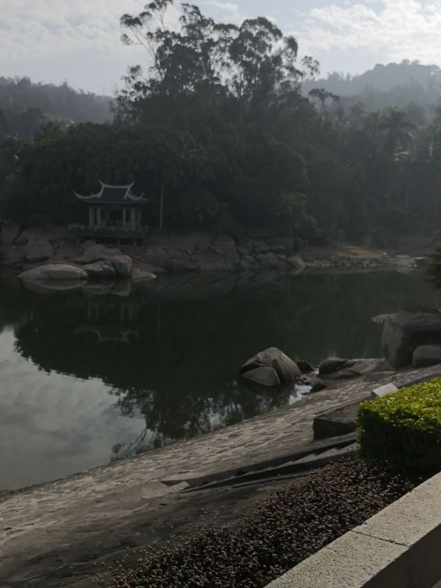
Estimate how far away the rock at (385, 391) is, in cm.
992.2
